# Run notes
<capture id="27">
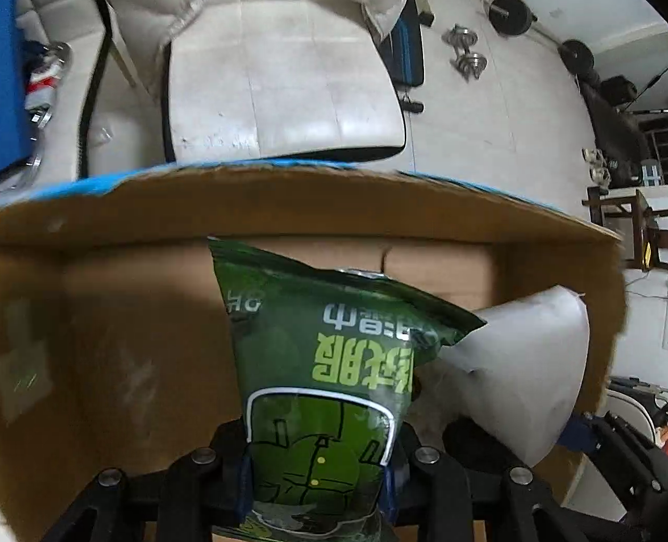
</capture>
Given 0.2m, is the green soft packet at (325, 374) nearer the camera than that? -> Yes.
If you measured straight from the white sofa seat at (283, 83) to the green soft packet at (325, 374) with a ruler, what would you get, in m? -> 0.544m.
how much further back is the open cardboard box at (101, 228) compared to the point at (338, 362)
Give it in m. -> 0.025m.
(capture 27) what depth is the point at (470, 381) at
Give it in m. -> 0.108m.
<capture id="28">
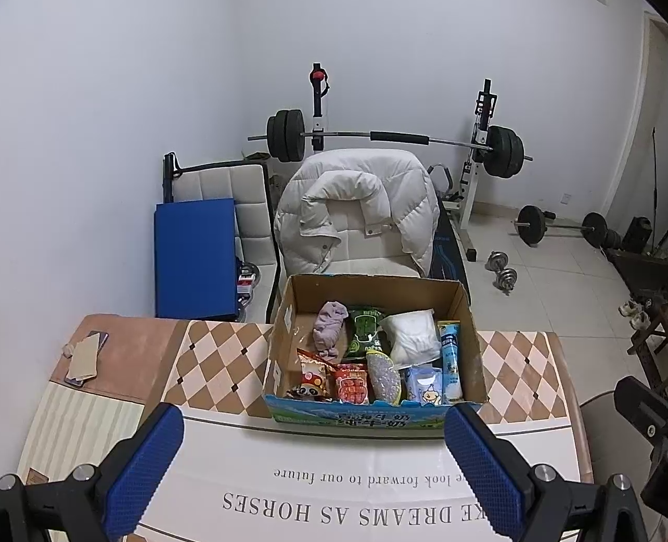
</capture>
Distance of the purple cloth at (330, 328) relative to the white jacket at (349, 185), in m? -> 0.613m.
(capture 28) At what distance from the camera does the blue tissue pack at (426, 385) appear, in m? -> 0.500m.
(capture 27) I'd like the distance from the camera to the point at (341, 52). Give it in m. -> 0.514m.
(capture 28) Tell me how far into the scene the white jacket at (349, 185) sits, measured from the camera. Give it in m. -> 1.040m.
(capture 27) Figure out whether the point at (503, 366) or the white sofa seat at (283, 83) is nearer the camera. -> The point at (503, 366).
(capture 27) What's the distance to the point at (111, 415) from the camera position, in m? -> 0.146m.
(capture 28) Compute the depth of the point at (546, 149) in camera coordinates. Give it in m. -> 1.890m.
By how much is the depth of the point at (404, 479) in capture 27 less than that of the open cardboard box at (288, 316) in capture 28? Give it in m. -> 0.515m.
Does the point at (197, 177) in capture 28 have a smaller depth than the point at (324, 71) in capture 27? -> No.
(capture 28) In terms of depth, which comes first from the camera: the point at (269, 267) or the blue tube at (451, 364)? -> The blue tube at (451, 364).
